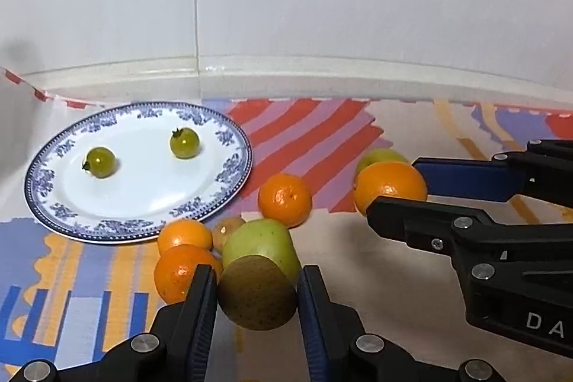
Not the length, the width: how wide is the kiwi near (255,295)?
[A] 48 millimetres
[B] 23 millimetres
B
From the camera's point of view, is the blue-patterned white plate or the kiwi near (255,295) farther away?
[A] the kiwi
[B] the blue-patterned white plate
B
